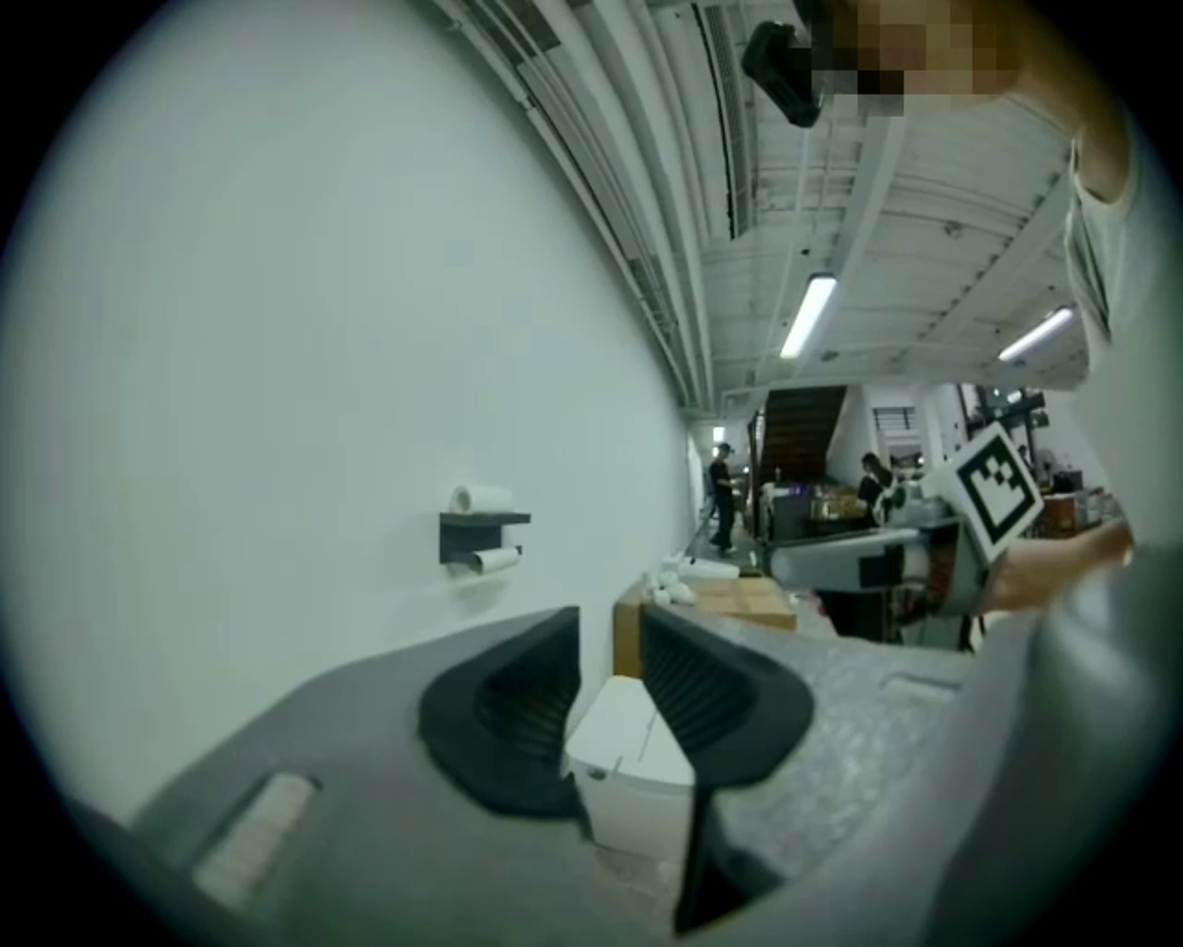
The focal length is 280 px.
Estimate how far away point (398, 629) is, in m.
0.367
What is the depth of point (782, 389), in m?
3.282
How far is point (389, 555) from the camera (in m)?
0.375
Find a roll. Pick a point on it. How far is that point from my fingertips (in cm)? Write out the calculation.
Where the fingertips would meet: at (620, 600), depth: about 11.0 cm
Roll: at (470, 498), depth: about 44.6 cm
Ahead = object depth - fingertip depth = 44.6 - 11.0 = 33.6 cm
Right of the fingertips: about -22.9 cm
Down from the fingertips: about -0.8 cm
Distance = sqrt(ahead^2 + right^2 + down^2) = sqrt(33.6^2 + (-22.9)^2 + (-0.8)^2) = 40.7 cm
